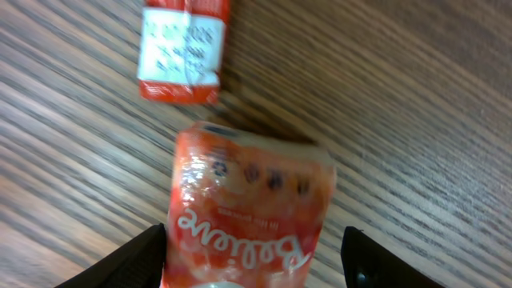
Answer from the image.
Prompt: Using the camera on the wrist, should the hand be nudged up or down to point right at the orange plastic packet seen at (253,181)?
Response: Up.

